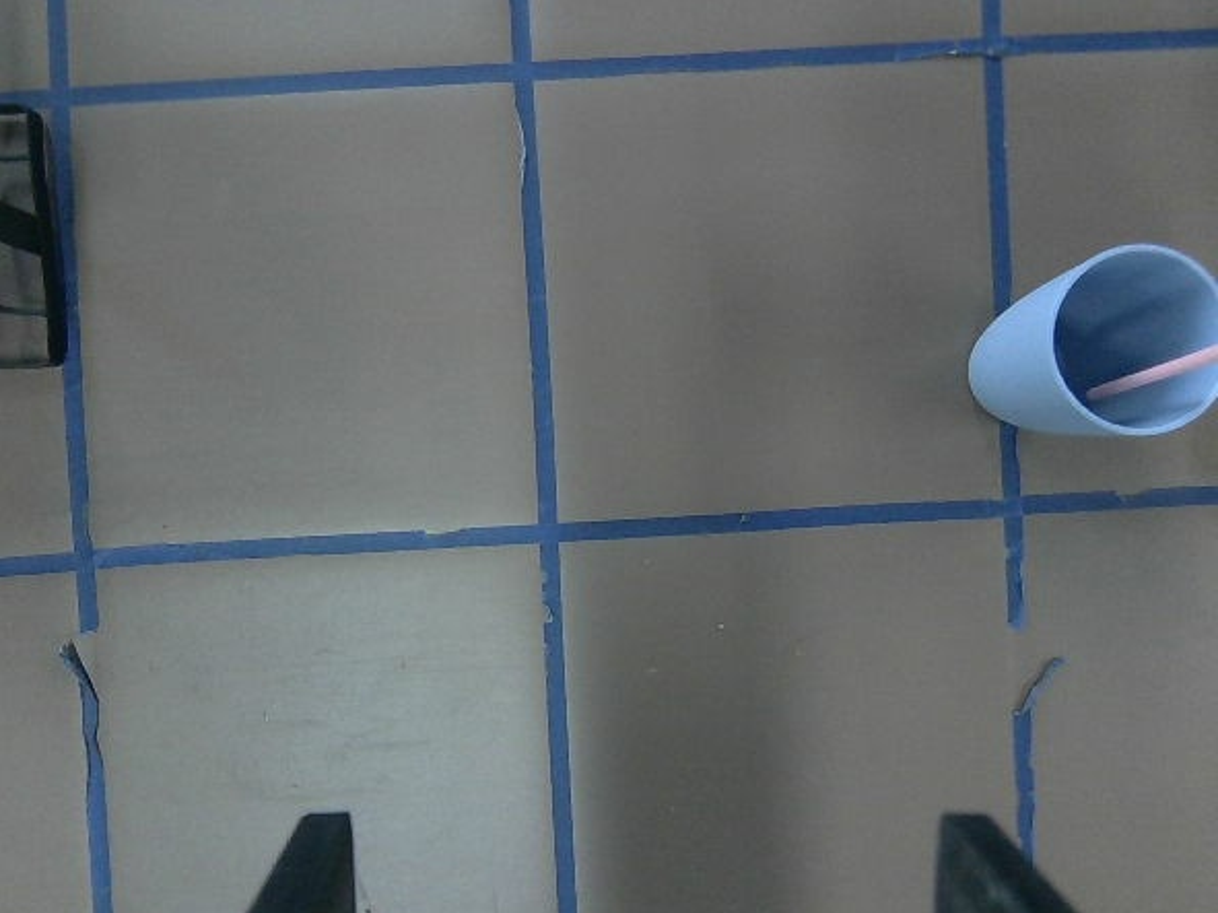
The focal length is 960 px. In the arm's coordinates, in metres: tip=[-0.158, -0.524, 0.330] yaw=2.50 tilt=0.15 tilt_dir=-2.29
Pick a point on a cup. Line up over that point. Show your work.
Cup: at (1132, 310)
Spot straight below the gripper: (587, 631)
Offset right in the picture ≈ 0.250 m
Offset up in the picture ≈ 0.148 m
Picture right, in the arm's axes = (cos(yaw), sin(yaw)) = (cos(2.50), sin(2.50)) = (-0.801, 0.598)
Picture up, in the arm's axes = (-sin(yaw), cos(yaw)) = (-0.598, -0.801)
Move = offset right · picture right + offset up · picture up = 0.250 · (-0.801, 0.598) + 0.148 · (-0.598, -0.801) = (-0.289, 0.031) m
Goal = tip + move = (-0.158, -0.524) + (-0.289, 0.031) = (-0.447, -0.493) m
Distance to move = √((-0.289)² + 0.031²) = 0.291 m
Already lined up (within 0.02 m)? 0.291 ≥ 0.02, so no
